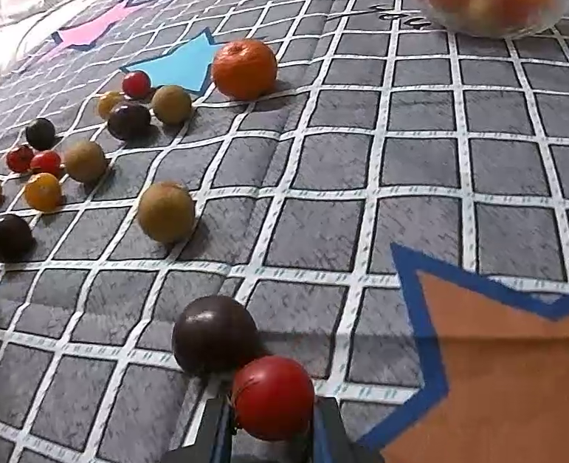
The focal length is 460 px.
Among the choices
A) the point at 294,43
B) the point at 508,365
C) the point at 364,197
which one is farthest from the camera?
the point at 294,43

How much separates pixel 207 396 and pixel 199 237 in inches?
2.98

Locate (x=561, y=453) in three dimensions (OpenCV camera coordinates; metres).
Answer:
(0.079, 0.058, 0.099)

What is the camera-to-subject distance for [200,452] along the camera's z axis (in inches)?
3.39

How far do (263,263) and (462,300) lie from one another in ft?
0.25

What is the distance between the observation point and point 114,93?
297 millimetres

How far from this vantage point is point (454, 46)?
263 millimetres

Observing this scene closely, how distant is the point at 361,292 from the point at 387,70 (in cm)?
15.9

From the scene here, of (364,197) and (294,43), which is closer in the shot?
(364,197)

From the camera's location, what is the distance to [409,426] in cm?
11.8

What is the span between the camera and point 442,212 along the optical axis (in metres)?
0.17

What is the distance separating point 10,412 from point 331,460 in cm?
14.6

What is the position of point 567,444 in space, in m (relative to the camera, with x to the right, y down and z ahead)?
(0.082, 0.057, 0.100)

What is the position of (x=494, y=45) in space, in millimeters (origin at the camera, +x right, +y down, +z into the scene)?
(135, -126, 257)

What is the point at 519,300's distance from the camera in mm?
136

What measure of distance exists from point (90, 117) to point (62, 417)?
0.25 meters

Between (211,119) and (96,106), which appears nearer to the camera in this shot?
(211,119)

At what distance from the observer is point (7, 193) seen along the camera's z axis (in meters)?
0.29

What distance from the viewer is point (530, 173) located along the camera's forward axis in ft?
0.57

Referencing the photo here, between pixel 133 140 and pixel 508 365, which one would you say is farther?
pixel 133 140

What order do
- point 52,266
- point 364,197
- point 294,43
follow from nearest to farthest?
1. point 364,197
2. point 52,266
3. point 294,43

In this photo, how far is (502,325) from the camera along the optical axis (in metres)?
0.13

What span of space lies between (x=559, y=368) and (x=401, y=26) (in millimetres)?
263
